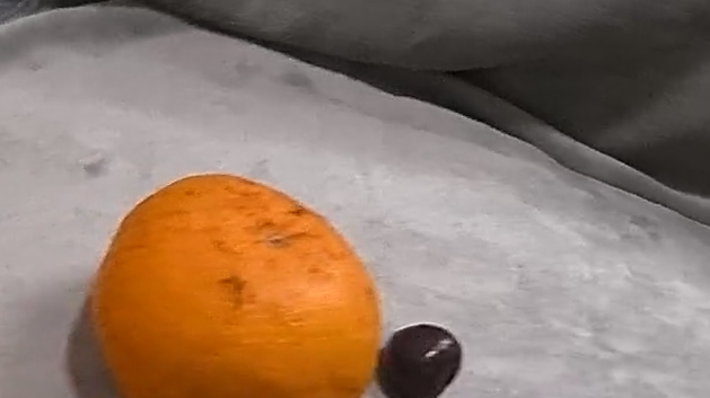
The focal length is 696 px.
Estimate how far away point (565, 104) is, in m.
0.349
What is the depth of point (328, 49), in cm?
32.4
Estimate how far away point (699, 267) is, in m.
0.315
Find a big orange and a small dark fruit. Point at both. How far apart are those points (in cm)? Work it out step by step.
Big orange: at (235, 316), depth ≈ 14.5 cm
Small dark fruit: at (418, 365), depth ≈ 19.8 cm
Gap in the image plane ≈ 5.2 cm
Depth gap = 19.8 - 14.5 = 5.3 cm
Straight-line distance = √(gap in the image plane² + depth gap²) = √(5.2² + 5.3²) = 7.4 cm
